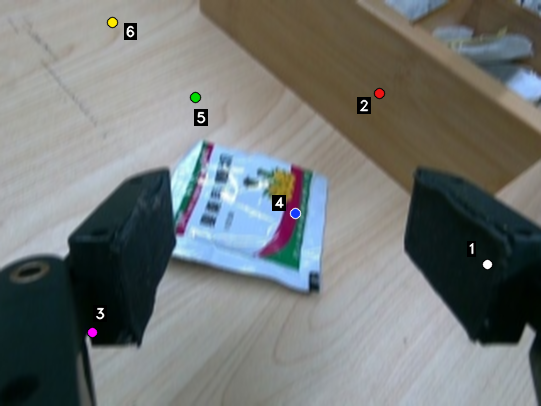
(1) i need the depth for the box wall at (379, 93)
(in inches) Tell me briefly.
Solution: 7.5 inches.
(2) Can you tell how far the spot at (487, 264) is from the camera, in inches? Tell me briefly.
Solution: Close to 2.9 inches.
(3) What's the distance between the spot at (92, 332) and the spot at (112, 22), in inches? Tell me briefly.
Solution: Best guess: 9.5 inches.
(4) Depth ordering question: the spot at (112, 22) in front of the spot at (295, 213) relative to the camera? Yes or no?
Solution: no
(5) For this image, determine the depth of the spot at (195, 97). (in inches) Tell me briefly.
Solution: The spot at (195, 97) sits about 8.9 inches away.
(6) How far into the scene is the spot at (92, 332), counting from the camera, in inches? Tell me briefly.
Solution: It's roughly 2.9 inches from the lens.
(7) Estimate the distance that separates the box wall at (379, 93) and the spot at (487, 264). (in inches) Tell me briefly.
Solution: It comes to 5.3 inches.
